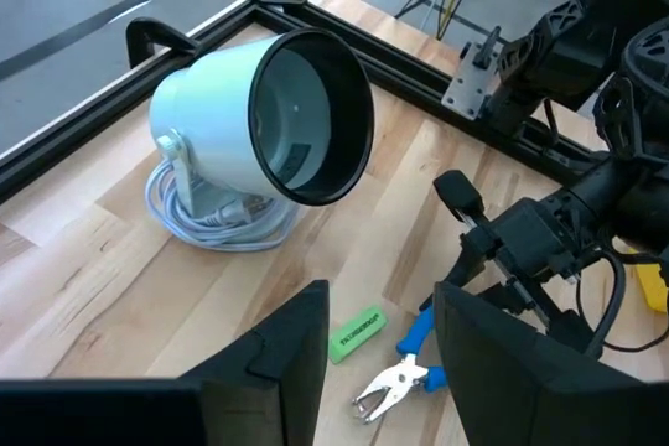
How far would the fingers have to move in a straight line to touch the light-green eraser block? Reply in plain English.
Looks like 9.8 in.
